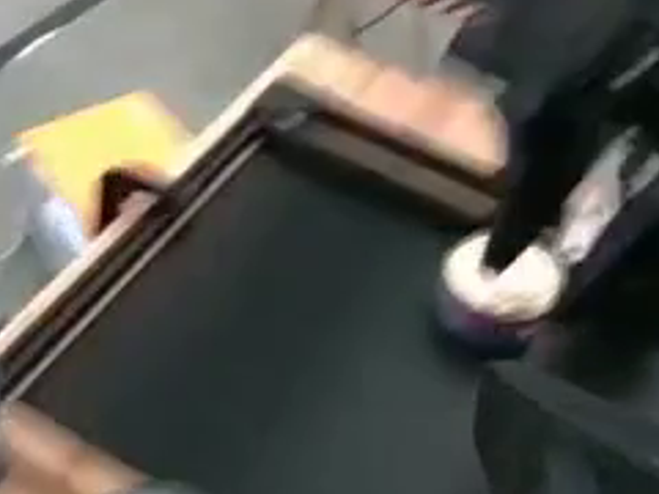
Question: Work out how far point <9, 248> is from the camera's viewpoint. Report lengths in feet. Format: JSON
Answer: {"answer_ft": 5.9}

Question: Measure the straight-line distance from point <9, 248> to point <297, 113>. Report lengths in feet. Format: JSON
Answer: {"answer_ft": 3.8}

Question: what is distance of point <81, 67> to the camera
Report lengths in feet. Format: JSON
Answer: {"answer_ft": 7.4}

Question: Is the camera closer to point <297, 113> than to point <221, 97>? Format: JSON
Answer: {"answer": true}

